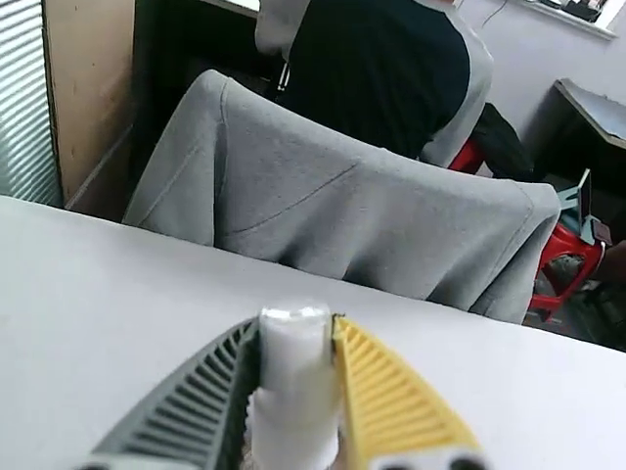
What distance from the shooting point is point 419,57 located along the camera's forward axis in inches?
34.09

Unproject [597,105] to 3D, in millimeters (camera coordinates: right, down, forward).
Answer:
(1248, -587, 1950)

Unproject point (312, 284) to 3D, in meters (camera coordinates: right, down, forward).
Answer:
(-0.002, 0.059, 0.565)

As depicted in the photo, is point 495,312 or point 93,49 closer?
point 495,312

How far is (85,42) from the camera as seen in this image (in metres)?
0.951

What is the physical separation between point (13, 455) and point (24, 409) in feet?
0.128

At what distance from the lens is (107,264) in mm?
507

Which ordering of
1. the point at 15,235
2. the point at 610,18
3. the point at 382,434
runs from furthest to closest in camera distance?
the point at 610,18 → the point at 15,235 → the point at 382,434

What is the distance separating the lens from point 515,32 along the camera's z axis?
6.641ft

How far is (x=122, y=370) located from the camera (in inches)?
16.61

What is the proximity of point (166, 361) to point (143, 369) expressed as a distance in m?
0.022

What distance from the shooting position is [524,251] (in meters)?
0.565

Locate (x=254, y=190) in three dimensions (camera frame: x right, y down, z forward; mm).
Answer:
(-72, -58, 534)

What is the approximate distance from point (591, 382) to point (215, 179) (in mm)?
532

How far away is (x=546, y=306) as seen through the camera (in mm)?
1567

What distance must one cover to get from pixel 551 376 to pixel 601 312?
1440mm

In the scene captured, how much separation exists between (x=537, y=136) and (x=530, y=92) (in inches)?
10.04

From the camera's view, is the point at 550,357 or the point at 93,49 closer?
the point at 550,357

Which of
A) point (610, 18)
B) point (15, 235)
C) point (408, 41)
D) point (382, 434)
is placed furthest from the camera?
point (610, 18)

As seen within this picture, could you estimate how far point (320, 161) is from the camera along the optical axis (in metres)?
0.495

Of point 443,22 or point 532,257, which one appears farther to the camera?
point 443,22

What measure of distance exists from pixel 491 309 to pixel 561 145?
1766 mm

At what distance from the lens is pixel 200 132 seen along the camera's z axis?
1.602 ft
